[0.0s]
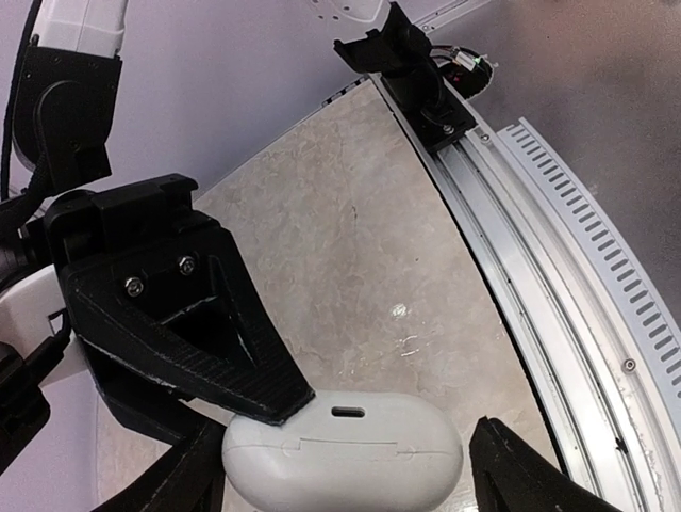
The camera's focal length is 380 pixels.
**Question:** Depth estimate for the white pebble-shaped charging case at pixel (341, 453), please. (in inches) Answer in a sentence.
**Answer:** It's 3.2 inches away.

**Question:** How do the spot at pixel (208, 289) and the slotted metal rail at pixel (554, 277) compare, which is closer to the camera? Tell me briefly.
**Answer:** Should be the spot at pixel (208, 289).

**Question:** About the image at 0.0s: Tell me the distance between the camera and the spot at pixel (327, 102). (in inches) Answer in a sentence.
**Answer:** I'd say 24.8 inches.

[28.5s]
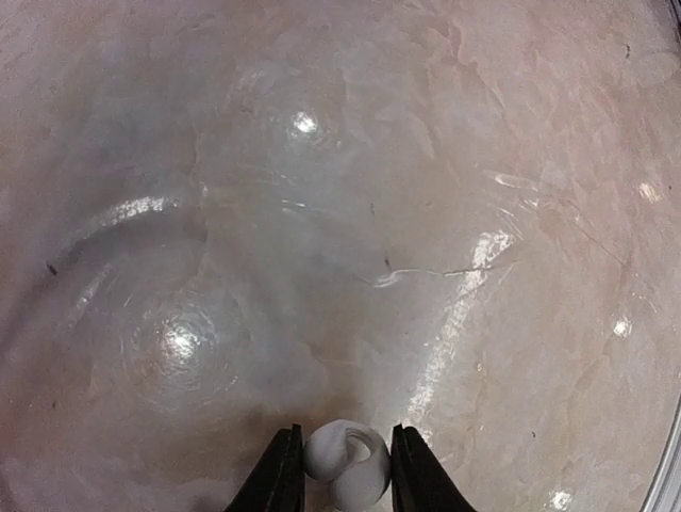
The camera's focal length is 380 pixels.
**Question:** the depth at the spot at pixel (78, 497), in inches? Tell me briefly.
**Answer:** Depth: 3.4 inches.

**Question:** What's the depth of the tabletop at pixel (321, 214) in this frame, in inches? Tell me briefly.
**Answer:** Looks like 4.8 inches.

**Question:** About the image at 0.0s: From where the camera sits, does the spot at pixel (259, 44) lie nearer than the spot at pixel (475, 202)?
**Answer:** no

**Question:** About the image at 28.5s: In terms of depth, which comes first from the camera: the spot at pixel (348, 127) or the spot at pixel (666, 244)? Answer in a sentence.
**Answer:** The spot at pixel (348, 127) is nearer the lens.

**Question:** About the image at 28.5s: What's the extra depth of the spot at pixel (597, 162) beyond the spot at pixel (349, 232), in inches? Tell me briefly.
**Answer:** About 1.3 inches further away.

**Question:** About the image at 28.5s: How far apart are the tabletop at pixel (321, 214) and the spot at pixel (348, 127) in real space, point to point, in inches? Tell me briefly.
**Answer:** Around 1.4 inches, point to point.

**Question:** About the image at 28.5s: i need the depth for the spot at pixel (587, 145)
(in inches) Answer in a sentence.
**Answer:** That's 6.2 inches.

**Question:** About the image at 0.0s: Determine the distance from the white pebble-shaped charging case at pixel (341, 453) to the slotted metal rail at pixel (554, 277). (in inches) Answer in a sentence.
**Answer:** It comes to 10.8 inches.

